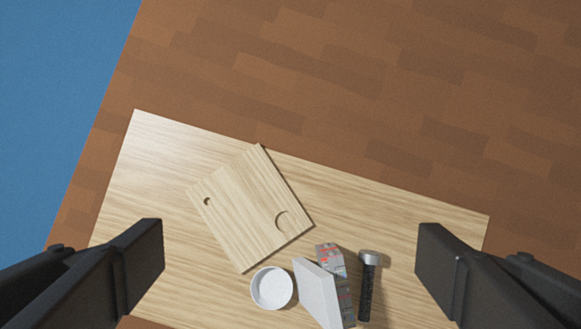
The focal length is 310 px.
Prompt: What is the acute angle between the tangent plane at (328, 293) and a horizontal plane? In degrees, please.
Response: 15°

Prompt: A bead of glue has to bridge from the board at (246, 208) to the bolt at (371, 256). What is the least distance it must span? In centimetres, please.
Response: 9 cm

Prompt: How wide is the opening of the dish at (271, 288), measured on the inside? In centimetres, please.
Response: 7 cm

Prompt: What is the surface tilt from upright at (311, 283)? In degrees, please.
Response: 15°

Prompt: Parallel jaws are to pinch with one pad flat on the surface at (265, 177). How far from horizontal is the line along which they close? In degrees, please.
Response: 90°

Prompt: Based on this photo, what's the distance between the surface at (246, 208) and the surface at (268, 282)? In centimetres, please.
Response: 13 cm

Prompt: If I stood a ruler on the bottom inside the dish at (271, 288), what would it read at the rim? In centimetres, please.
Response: 2 cm

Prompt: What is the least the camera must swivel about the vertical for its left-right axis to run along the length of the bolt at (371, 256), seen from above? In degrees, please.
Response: 83°

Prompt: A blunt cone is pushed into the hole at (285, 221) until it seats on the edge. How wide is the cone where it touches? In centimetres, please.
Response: 4 cm

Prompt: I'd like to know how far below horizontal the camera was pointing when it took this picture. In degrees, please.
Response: 86°

